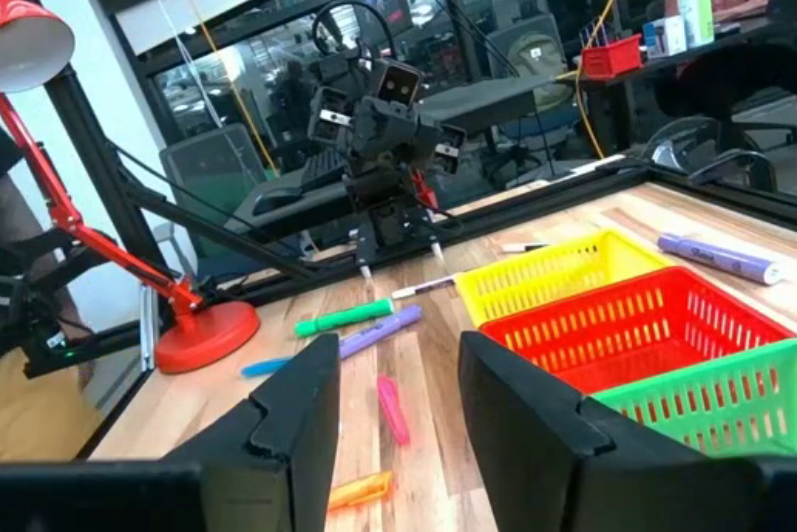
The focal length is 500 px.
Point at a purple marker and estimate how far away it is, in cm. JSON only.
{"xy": [754, 268], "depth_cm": 39.9}
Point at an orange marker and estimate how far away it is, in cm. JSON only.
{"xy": [366, 489], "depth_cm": 33.6}
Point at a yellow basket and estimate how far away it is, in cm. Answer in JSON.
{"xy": [555, 272], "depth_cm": 47.1}
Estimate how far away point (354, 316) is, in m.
0.59
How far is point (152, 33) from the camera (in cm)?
349.1
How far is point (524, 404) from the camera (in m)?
0.07
